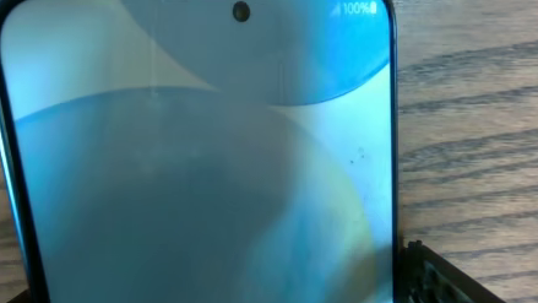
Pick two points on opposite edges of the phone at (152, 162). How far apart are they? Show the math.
Actual size ≈ 7.4 cm
Endpoints: (3, 162), (395, 162)
Apparent size = 395 - 3 = 392 px
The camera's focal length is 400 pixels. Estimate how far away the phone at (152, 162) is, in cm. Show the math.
Distance from the camera = focal length × actual size / apparent size = 400 × 7.4 / 392 = 7.6 cm
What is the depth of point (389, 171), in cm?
8.2
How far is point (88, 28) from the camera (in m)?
0.067
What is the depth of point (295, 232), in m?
0.079
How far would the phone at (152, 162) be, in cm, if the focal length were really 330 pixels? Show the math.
Distance from the camera = focal length × actual size / apparent size = 330 × 7.4 / 392 = 6.2 cm
